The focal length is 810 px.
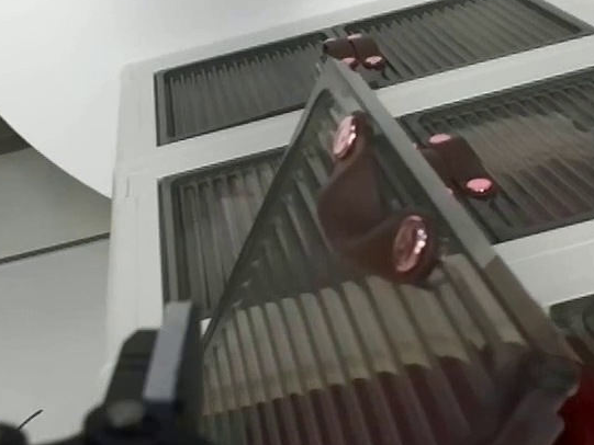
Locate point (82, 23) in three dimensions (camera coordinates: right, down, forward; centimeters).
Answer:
(-23.9, -22.2, 89.6)

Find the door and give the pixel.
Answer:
(352, 377)

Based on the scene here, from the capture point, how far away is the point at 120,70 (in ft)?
3.043

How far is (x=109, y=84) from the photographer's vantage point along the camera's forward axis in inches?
36.80

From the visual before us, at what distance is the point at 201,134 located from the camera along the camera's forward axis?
2.358 ft

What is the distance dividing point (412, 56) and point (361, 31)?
0.367 ft

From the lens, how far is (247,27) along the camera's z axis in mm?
921

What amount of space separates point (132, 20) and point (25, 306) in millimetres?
473

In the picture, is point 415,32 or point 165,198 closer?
point 165,198

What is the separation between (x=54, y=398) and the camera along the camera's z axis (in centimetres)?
95.5

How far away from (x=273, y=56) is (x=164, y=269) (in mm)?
395

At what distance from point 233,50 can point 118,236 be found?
37.3cm

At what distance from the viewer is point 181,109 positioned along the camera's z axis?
2.580 ft

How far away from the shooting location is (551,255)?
1.474 feet

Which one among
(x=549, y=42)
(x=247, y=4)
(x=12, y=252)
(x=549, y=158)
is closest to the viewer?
(x=549, y=158)

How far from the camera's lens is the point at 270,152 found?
25.38 inches

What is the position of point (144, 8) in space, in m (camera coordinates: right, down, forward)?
(-0.170, -0.238, 0.896)

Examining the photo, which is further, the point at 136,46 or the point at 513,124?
the point at 136,46
